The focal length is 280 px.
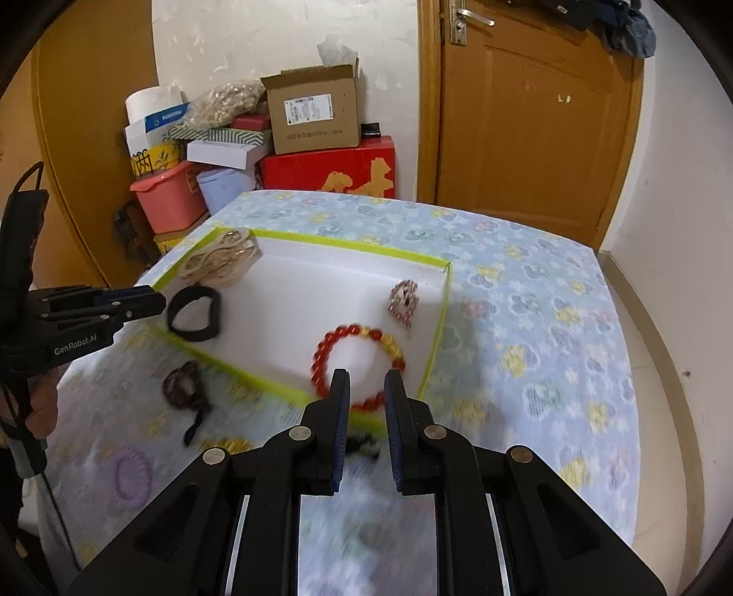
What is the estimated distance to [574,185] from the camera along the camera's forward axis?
0.791 m

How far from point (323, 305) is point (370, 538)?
18.9 centimetres

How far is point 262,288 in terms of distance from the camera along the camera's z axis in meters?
0.268

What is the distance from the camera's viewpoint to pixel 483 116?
678 mm

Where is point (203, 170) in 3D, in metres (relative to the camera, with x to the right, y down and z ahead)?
(-0.504, -0.426, 0.700)

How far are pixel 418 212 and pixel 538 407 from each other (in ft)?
0.931

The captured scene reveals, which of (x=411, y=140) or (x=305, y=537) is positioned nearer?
(x=305, y=537)

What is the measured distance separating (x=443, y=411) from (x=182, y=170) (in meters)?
0.898

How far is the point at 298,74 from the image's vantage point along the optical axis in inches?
20.56

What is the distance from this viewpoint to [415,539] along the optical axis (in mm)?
118

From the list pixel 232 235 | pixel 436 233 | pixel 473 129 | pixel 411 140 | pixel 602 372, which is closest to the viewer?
pixel 602 372

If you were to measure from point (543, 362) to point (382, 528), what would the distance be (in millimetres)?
173

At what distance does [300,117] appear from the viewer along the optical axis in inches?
24.69

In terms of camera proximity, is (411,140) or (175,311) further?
(411,140)

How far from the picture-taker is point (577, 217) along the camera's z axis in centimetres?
89.0

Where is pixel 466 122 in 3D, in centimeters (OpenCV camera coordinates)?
(31.7, -58.0, 70.3)

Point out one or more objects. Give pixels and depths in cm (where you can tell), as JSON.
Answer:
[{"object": "flowered table", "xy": [527, 321], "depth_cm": 22.4}, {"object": "purple coil tie", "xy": [130, 474]}, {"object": "dark beaded string", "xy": [186, 389]}, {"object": "sparkly brooch", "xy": [403, 299], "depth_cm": 24.1}, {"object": "red bead bracelet", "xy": [357, 361]}]

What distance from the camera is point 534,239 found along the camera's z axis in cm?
31.4
